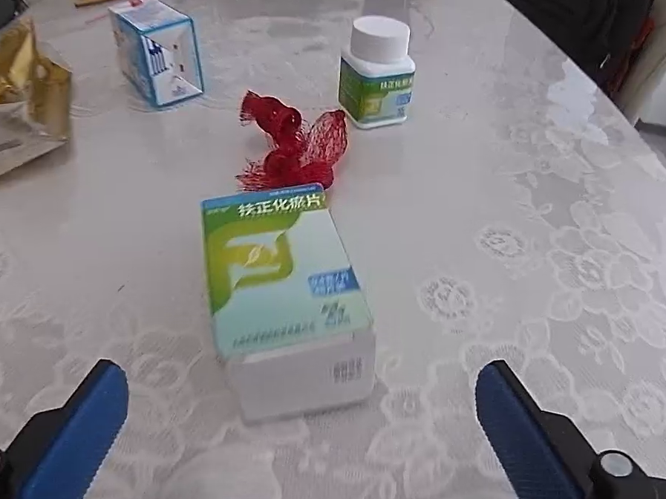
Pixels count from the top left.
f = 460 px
- From this view, does the green-and-white medicine box at (288, 290) appear narrower than 6 cm?
[1] Yes [2] No
- 1
- Would carrying the white-capped green bottle to the green-and-white medicine box at (288, 290) move it farther from the camera or closer to the camera?
[1] farther [2] closer
- 2
- Which way in the image, up or down, should the robot move the white-capped green bottle to put it at the green-and-white medicine box at (288, 290)?
[1] up [2] down
- 2
